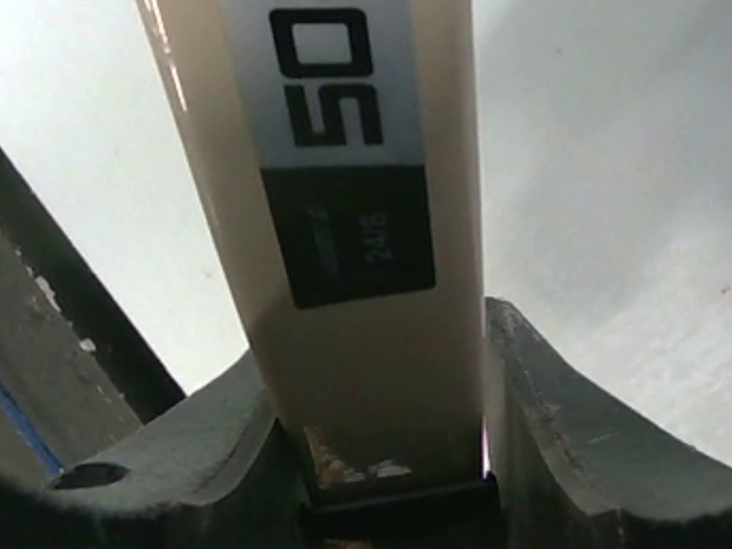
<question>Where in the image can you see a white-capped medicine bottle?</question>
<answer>Not in view</answer>
